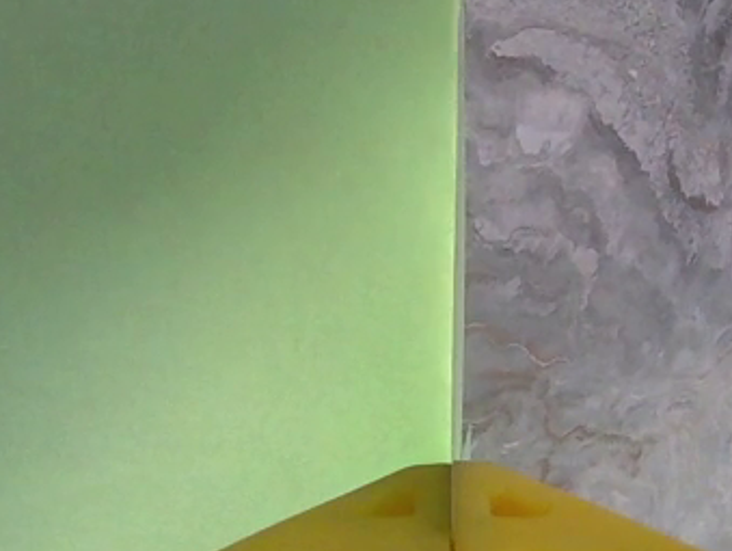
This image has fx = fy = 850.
Weighing pixel (74, 9) against pixel (137, 387) for camera distance, the nearer is pixel (74, 9).
Weighing pixel (214, 163) against pixel (499, 230) for camera distance, the nearer is pixel (214, 163).
Weighing pixel (100, 236) against pixel (448, 150) for camera distance, the nearer is pixel (100, 236).
Pixel (119, 379) appears at a camera distance of 4.9 inches.
